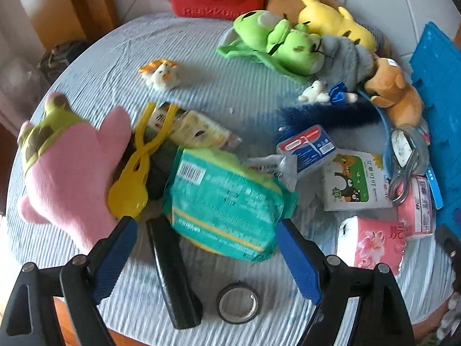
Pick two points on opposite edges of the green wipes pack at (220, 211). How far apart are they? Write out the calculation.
Real size ≈ 10.7 cm
Edges: (203, 249), (243, 164)
Apparent size = √((243 − 203)² + (249 − 164)²) = 94 px
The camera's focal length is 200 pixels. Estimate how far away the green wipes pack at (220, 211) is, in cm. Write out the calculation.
Distance = focal length × real size ÷ apparent size = 200 × 10.7 ÷ 94 = 22.8 cm
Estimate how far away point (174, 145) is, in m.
0.28
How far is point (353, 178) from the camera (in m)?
0.26
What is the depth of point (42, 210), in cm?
18.4
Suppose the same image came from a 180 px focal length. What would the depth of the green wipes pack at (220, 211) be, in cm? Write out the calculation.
Distance = focal length × real size ÷ apparent size = 180 × 10.7 ÷ 94 = 20.5 cm
